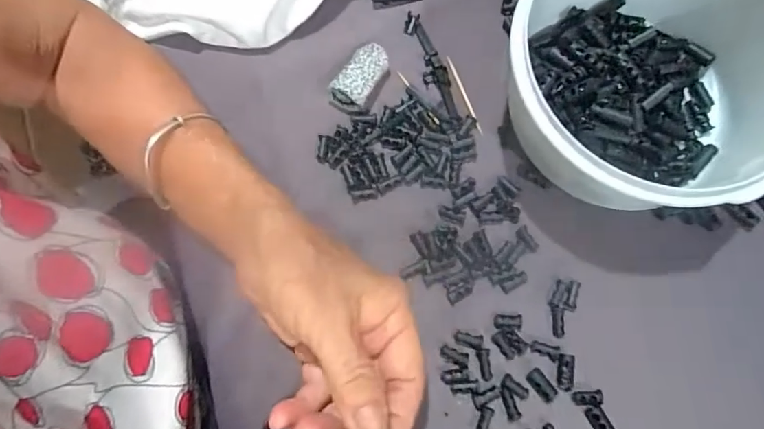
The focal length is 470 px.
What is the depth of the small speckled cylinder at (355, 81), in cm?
31.2
